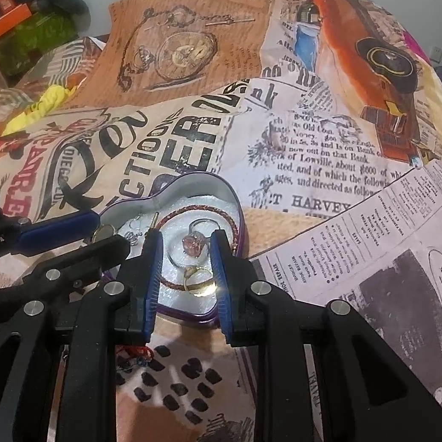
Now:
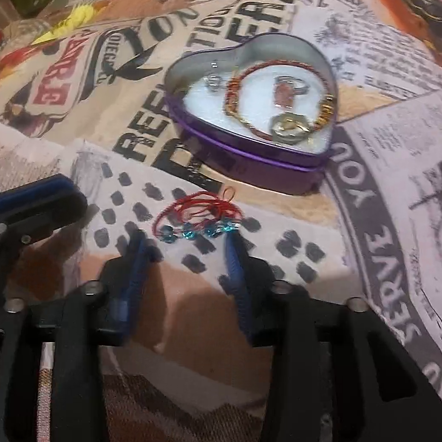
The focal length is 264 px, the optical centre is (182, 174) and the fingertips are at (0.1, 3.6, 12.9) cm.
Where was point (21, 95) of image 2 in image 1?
out of view
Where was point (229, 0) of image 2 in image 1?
[174, 107]
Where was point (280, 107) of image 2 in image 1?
[189, 258]
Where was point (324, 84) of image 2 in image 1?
[234, 230]
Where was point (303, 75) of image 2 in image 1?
[216, 220]
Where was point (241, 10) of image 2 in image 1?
[177, 129]
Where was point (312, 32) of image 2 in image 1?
[246, 147]
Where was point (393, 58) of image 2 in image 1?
[330, 165]
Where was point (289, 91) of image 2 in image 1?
[198, 241]
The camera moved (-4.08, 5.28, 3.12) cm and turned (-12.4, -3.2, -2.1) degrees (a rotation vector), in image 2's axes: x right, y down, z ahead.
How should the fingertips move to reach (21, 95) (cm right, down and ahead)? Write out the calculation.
Match in image 1: out of view, so can't triangulate
Depth ~ 23.3 cm
Right of the camera ~ -17.1 cm
Down from the camera ~ -8.3 cm
From the fingertips = (right, down, depth) - fingertips = (-17.1, -8.3, 23.3) - (0.1, 3.6, 12.9) = (-17.2, -11.9, 10.4) cm
Between the fingers? no
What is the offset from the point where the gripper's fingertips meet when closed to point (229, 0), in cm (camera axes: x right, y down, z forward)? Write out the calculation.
Match in image 1: (174, 107)
Lens distortion: too large to triangulate
Depth ~ 24.5 cm
Right of the camera ~ 5.3 cm
Down from the camera ~ -19.4 cm
From the fingertips = (right, down, depth) - fingertips = (5.3, -19.4, 24.5) - (0.1, 3.6, 12.9) = (5.2, -23.0, 11.6) cm
Between the fingers? no
